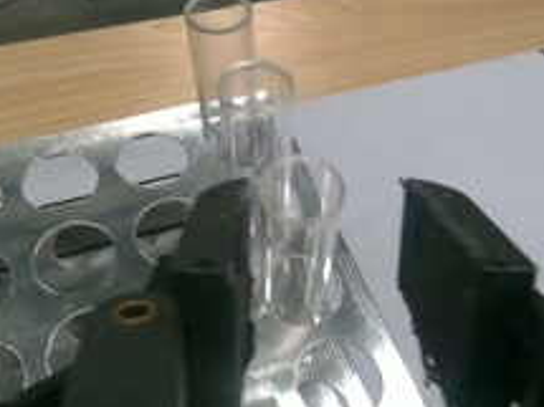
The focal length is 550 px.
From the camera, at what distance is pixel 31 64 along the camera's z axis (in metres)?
0.296

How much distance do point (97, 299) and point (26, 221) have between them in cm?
2.8

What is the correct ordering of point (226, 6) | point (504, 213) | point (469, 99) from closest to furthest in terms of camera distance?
point (226, 6), point (504, 213), point (469, 99)

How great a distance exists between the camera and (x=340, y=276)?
0.130 meters

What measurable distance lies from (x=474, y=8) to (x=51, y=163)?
0.299 metres

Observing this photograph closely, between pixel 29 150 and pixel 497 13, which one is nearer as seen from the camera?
pixel 29 150

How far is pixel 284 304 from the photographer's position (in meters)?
0.124

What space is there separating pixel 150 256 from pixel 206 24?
0.054 m

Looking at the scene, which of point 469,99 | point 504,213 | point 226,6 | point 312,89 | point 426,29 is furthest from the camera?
point 426,29

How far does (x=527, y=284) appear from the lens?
2.95 inches

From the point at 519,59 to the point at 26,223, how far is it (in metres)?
0.262

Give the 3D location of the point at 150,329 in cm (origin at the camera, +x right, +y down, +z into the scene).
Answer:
(-1.5, 1.6, 6.9)

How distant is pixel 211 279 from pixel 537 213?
202 millimetres

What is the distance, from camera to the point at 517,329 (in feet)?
0.251

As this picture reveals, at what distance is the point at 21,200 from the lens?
13.5cm

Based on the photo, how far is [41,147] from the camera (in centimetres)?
14.5

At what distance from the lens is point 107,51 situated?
1.001 ft

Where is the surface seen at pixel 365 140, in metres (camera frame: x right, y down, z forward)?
(0.043, -0.029, 0.253)

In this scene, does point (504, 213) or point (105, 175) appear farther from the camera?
point (504, 213)

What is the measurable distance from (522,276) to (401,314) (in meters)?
0.135

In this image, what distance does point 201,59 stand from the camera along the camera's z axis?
0.126 m

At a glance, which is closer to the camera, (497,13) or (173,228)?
(173,228)

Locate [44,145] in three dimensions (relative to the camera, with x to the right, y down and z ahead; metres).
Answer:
(-0.060, -0.015, 0.146)
